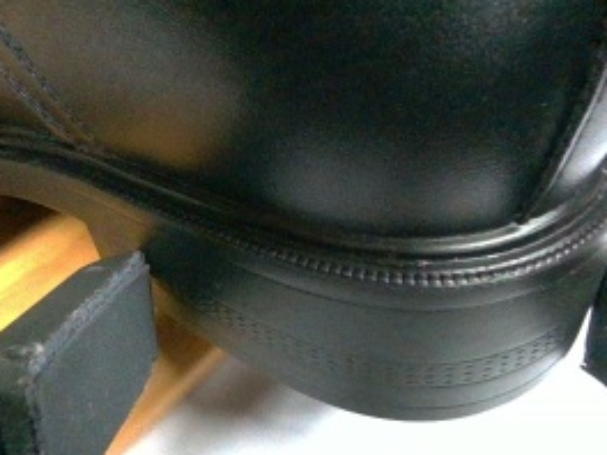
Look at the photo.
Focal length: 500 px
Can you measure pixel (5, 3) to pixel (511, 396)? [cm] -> 9.7 centimeters.
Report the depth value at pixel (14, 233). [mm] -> 162 millimeters.
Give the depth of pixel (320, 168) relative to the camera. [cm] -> 6.4 centimeters.
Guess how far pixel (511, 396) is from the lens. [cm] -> 8.3 centimeters.
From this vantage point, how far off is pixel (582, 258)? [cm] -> 6.9 centimeters.
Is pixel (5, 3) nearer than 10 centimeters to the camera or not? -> Yes.
